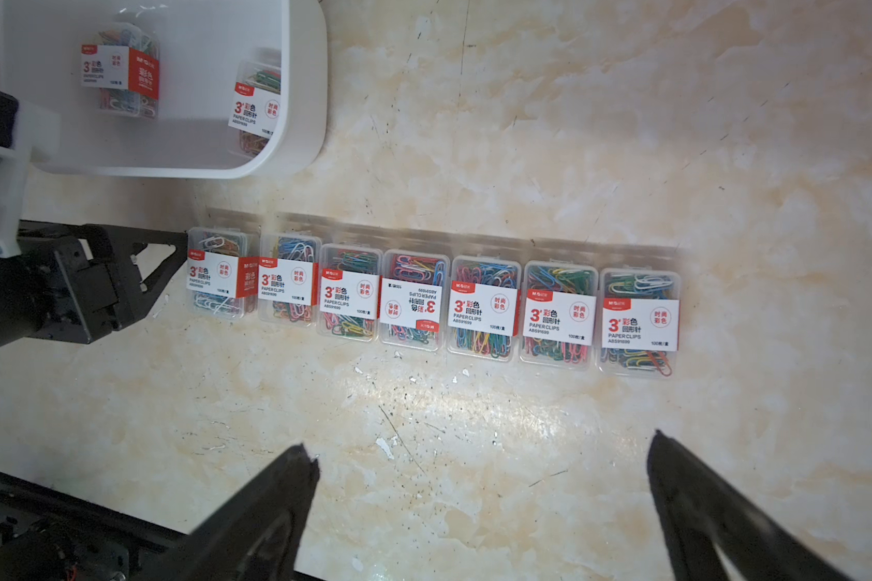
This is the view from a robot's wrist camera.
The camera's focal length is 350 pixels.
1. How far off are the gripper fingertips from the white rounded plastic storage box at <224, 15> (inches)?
Around 15.3 inches, I'd say.
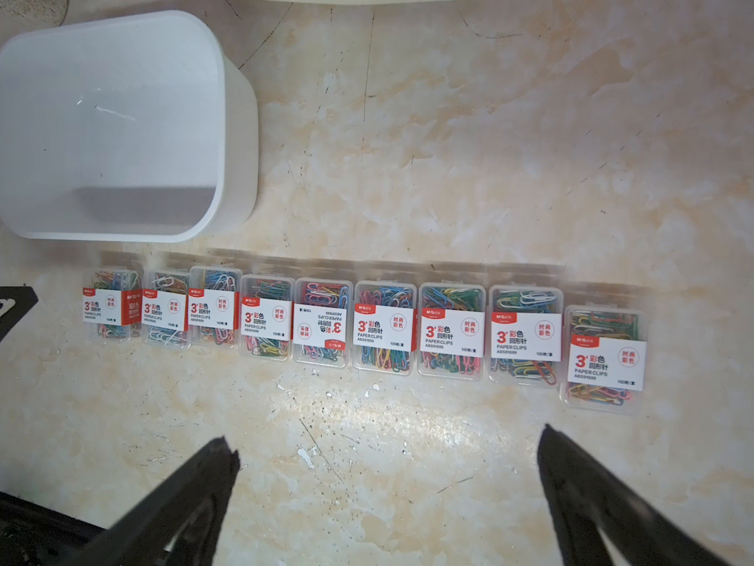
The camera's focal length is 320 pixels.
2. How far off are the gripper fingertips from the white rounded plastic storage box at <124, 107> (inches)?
Around 16.3 inches, I'd say.
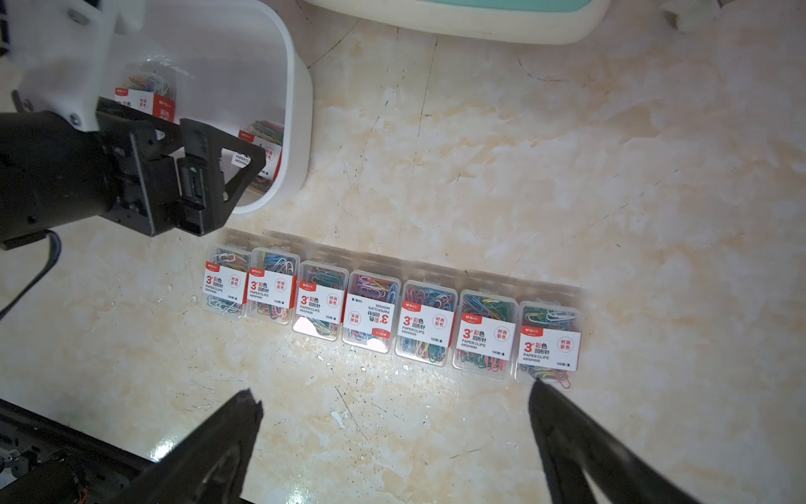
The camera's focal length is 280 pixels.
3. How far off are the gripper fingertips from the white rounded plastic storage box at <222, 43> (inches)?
Around 13.6 inches, I'd say.
